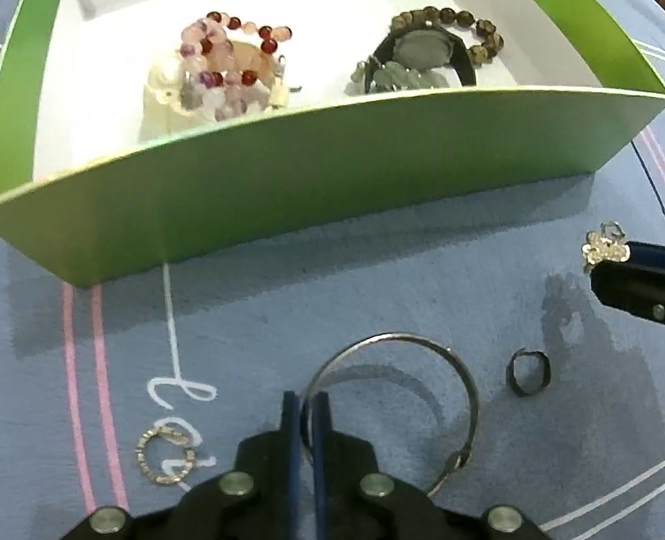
Depth of the blue bedspread at (235, 315) from the viewer?
0.150 metres

Which is the closer of the two, the point at (168, 434) or the point at (282, 5)?
the point at (168, 434)

camera to the point at (136, 389) distance pls
0.136 metres

